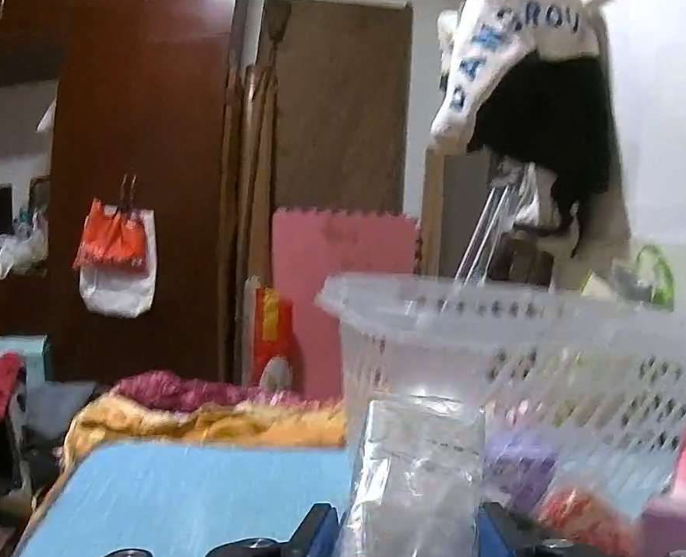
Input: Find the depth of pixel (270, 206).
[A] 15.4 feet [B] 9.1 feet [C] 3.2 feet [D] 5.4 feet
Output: [B] 9.1 feet
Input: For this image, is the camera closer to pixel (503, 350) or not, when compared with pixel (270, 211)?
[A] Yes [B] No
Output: [A] Yes
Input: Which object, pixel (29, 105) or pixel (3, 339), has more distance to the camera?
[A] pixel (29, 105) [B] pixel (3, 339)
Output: [A] pixel (29, 105)
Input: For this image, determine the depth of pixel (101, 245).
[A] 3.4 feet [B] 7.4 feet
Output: [B] 7.4 feet
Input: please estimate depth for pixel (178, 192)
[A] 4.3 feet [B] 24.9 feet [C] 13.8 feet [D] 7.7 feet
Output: [D] 7.7 feet
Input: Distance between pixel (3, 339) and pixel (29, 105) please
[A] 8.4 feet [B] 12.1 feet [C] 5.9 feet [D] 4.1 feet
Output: [D] 4.1 feet
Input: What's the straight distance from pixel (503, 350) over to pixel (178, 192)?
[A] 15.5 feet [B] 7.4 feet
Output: [B] 7.4 feet
